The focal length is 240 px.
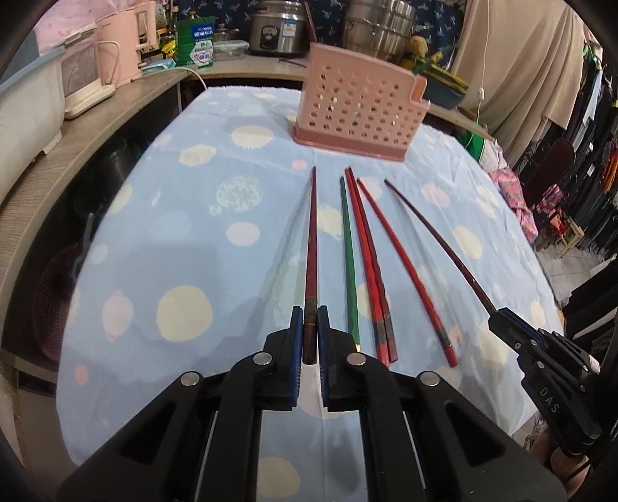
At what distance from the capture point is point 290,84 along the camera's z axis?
553 mm

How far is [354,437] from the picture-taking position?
126 millimetres

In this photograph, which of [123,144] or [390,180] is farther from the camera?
[123,144]

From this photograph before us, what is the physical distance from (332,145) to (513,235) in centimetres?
35.0

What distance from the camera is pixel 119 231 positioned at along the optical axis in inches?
7.12

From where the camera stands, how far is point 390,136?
0.310m

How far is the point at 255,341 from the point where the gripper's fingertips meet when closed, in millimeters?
55

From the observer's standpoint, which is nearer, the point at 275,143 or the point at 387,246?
the point at 387,246

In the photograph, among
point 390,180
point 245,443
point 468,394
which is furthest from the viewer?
point 390,180

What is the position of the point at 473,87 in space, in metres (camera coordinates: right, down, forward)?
(0.851, -0.848, 0.789)

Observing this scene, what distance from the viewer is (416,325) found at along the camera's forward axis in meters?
0.185

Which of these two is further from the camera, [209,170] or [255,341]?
[209,170]

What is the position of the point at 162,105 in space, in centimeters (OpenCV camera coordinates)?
(-40.2, -39.7, 46.8)

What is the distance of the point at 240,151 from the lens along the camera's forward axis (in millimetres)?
275

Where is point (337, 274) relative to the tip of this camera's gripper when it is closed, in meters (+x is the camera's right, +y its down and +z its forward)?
(0.024, -0.014, 0.070)

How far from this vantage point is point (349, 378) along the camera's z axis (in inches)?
2.85

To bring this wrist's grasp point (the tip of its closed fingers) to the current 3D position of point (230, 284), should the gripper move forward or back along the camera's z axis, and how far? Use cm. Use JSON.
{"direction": "forward", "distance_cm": 4.7}

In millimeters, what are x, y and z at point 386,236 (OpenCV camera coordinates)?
(80, -14, 238)

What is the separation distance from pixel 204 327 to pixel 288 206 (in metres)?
0.140

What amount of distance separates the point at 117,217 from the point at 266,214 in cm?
16.6

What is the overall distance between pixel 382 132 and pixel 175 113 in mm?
611

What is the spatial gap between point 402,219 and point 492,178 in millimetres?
883

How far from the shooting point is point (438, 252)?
240mm

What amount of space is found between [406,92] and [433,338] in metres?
0.298

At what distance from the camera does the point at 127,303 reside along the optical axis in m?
0.147

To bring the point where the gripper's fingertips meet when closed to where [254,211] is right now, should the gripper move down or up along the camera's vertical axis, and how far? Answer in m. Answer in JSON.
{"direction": "up", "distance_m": 0.072}

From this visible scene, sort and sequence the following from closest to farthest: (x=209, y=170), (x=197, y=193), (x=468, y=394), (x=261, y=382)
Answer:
(x=261, y=382) → (x=468, y=394) → (x=197, y=193) → (x=209, y=170)
